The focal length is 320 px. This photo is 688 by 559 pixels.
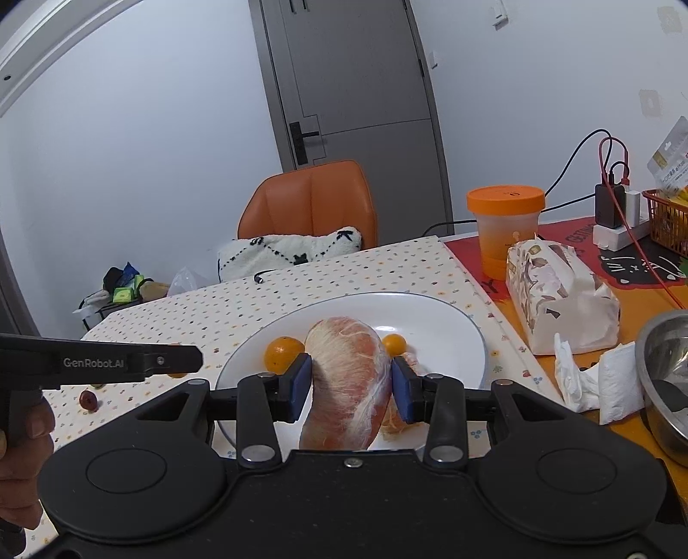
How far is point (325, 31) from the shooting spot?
1320mm

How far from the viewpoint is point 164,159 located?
150.3cm

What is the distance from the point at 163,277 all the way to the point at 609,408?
2.100m

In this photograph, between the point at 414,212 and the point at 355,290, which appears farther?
the point at 414,212

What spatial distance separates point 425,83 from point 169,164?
4.895ft

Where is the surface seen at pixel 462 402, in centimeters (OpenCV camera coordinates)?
(2.9, 3.2, 7.9)

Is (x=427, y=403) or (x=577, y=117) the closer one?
(x=427, y=403)

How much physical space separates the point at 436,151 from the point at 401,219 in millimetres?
440

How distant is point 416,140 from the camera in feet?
5.244

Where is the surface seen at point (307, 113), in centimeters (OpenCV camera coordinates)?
(-24.1, -89.1, 149.9)

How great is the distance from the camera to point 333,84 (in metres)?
1.448

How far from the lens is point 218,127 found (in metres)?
1.481

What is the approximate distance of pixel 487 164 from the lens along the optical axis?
1.179 meters

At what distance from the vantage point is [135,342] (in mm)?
408

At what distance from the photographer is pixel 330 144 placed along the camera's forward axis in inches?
61.98

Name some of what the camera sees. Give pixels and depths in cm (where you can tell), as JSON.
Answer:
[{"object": "large pink pomelo segment", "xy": [351, 387], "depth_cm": 12.3}, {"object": "plate", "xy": [430, 301], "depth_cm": 27.9}, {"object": "kumquat", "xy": [394, 344]}]

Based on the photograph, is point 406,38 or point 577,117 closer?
point 577,117

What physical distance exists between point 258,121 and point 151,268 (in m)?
1.095
